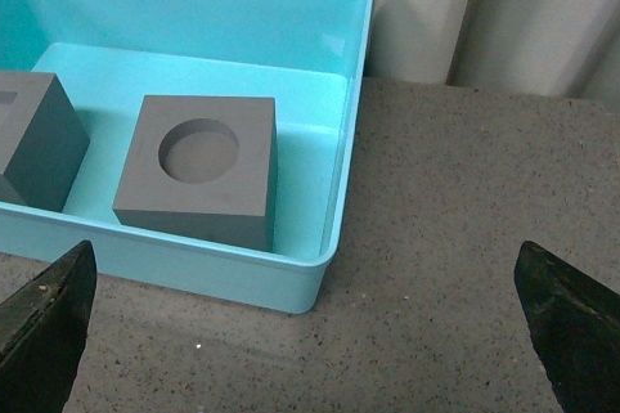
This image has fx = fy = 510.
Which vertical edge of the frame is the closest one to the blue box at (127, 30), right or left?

left

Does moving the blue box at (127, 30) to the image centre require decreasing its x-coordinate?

no

